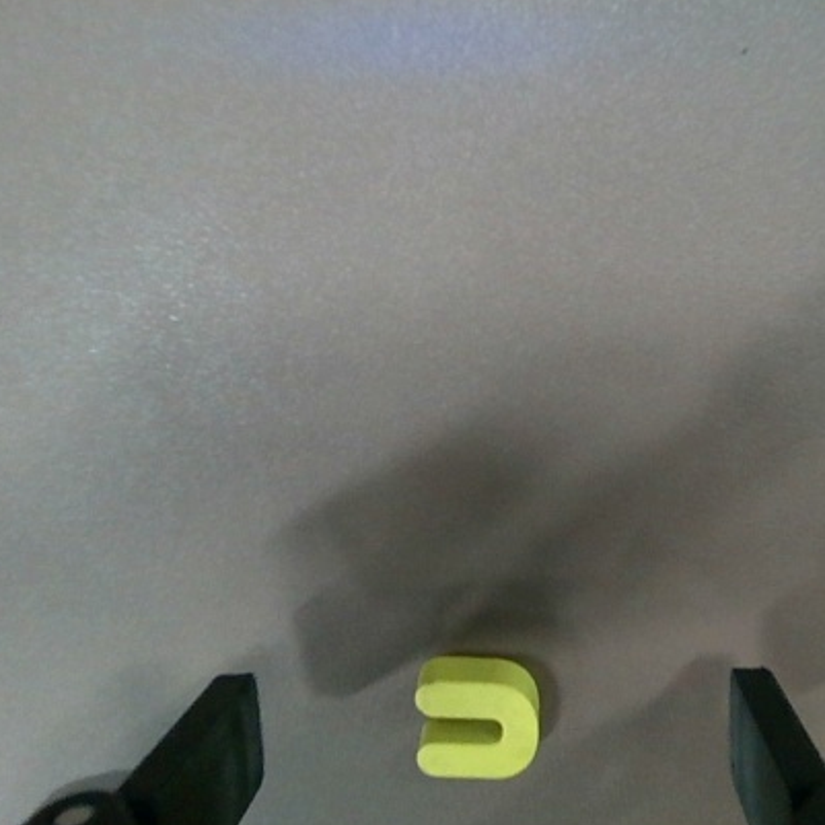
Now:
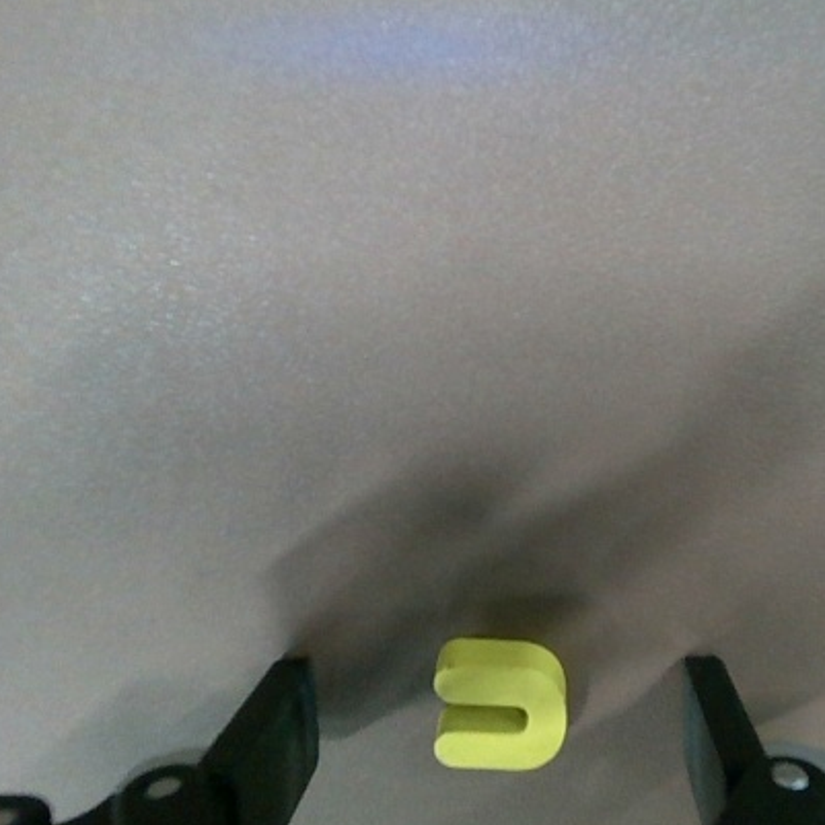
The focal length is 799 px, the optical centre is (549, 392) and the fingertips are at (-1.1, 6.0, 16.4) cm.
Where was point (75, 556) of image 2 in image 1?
[84, 583]
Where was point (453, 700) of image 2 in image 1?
[433, 714]
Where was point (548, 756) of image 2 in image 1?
[523, 764]
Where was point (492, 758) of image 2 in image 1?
[471, 767]
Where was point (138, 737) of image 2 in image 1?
[129, 728]
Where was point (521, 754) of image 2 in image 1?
[499, 762]
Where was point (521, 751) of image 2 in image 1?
[498, 761]
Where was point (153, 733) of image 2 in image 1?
[142, 724]
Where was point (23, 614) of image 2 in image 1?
[38, 638]
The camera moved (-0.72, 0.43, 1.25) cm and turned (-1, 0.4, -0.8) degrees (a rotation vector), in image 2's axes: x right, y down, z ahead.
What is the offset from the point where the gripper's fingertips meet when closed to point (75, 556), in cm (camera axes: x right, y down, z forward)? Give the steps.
Match in image 1: (84, 583)
Lens distortion: small
Without the rotation = (84, 583) rotated by (1, -0.4, 0.8) degrees = (76, 563)
Shift in y = 563 − 556 = 7 px, too small to triangulate
Depth by eye ≈ 14.4 cm
Right of the camera = (x − centre x) × depth / focal length = (75 − 549) × 14.4 / 799 = -8.5 cm
Down from the camera = (y − centre y) × depth / focal length = (556 − 392) × 14.4 / 799 = 3.0 cm
Offset = (right, down, depth) − fingertips = (-8.5, 3.0, 14.4) − (-1.1, 6.0, 16.4) = (-7.4, -3.0, -2.0) cm
Would closing now pinch that exact spot? no
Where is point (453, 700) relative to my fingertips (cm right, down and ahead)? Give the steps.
Match in image 1: (433, 714)
Lens distortion: small
Without the rotation = (433, 714) rotated by (1, -0.4, 0.8) degrees = (424, 697)
Shift in x = 424 − 453 = -29 px
Pixels from centre = 424 − 549 = -125 px
Depth = (focal length × move right − pixels from centre × move ahead) / shift = (799 × (-0.72) − (-125) × 1.25) / (-29) = (-575.28 − (-156.25)) / (-29) = -419.03 / (-29) = 14.4 cm
Right of the camera = (x − centre x) × depth / focal length = (453 − 549) × 14.4 / 799 = -1.7 cm
Down from the camera = (y − centre y) × depth / focal length = (700 − 392) × 14.4 / 799 = 5.6 cm
Offset = (right, down, depth) − fingertips = (-1.7, 5.6, 14.4) − (-1.1, 6.0, 16.4) = (-0.6, -0.4, -2.0) cm
Would closing now pinch that exact spot? yes
